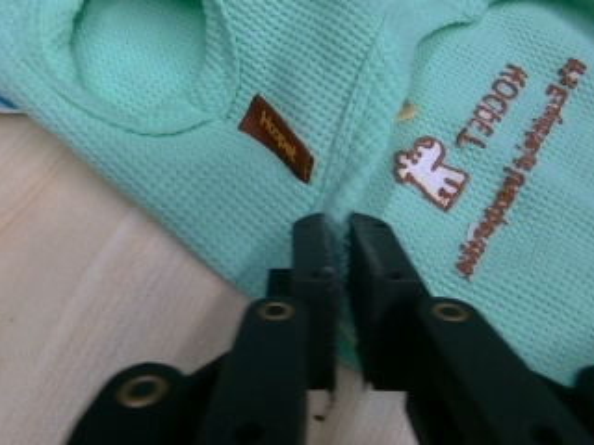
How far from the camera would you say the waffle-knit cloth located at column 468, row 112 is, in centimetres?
13 centimetres.
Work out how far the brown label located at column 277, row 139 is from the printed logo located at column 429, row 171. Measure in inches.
2 inches.
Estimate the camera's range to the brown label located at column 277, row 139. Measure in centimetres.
11 centimetres.
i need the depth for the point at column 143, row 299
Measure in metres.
0.12 metres.
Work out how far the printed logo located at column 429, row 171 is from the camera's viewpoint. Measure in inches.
5 inches.
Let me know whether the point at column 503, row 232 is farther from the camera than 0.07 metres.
Yes.
